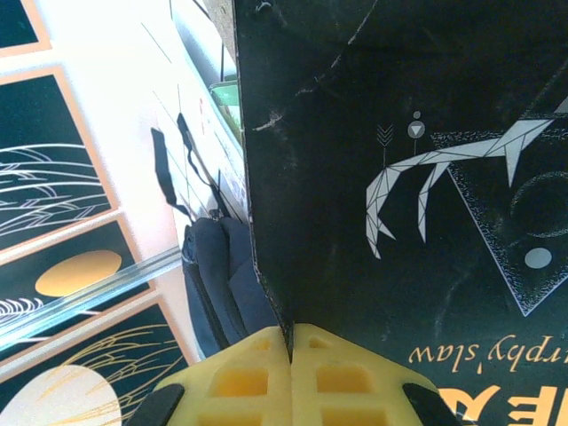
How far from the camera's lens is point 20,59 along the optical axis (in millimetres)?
407

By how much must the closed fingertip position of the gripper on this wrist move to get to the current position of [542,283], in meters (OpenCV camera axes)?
(0.069, -0.016, 0.002)

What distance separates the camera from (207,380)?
6.5cm

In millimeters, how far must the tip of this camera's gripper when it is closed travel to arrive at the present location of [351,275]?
25

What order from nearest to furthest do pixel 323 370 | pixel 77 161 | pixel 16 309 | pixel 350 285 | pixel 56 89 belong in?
pixel 323 370
pixel 350 285
pixel 56 89
pixel 77 161
pixel 16 309

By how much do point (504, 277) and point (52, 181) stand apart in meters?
0.645

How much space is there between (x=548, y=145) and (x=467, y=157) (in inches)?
0.72

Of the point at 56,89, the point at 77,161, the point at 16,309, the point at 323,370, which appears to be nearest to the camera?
the point at 323,370

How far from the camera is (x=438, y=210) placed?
0.294ft

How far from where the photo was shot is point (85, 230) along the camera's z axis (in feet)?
2.295

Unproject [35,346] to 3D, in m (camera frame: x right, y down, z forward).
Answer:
(-0.573, 0.299, 0.800)

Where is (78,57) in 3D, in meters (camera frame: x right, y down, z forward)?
(-0.258, -0.201, 0.436)

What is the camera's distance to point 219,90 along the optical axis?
0.269m

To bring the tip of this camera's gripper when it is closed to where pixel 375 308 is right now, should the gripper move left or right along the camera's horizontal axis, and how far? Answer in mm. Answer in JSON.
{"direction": "right", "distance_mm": 24}

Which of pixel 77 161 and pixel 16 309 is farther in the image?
pixel 16 309

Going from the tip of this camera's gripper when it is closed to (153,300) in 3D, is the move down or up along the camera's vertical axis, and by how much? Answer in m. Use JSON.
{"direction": "down", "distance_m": 0.182}

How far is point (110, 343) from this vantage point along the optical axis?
83.1cm

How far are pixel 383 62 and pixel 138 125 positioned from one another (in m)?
0.566

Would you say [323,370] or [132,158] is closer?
[323,370]

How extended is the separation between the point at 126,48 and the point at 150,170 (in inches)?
10.02

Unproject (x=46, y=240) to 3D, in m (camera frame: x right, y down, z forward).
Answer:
(-0.449, 0.044, 0.658)

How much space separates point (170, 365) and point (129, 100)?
1.995 feet

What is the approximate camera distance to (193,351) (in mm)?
849

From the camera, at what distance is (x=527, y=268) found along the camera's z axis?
9.4 cm

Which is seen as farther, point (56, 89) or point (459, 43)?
point (56, 89)

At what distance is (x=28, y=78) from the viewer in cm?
42.7

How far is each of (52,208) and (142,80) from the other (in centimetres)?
28.8
